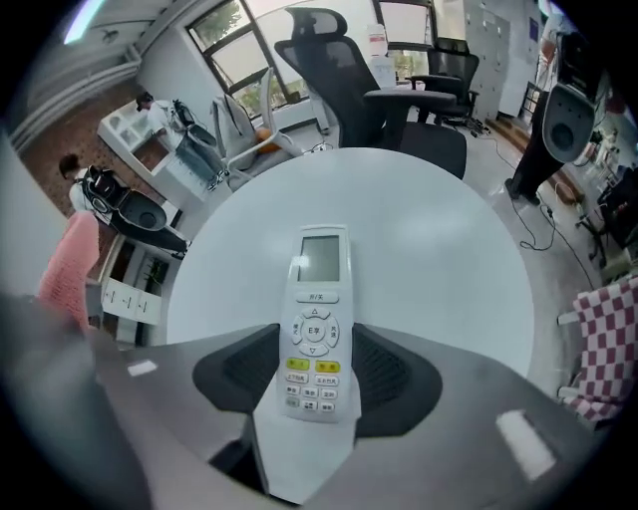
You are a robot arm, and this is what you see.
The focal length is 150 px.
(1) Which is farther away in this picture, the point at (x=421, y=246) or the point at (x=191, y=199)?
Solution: the point at (x=191, y=199)
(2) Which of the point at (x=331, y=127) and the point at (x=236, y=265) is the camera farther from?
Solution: the point at (x=331, y=127)
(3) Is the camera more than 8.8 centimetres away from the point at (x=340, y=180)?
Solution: yes
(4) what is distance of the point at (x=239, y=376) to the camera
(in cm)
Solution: 6.3 centimetres
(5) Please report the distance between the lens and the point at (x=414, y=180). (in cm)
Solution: 15.2 centimetres
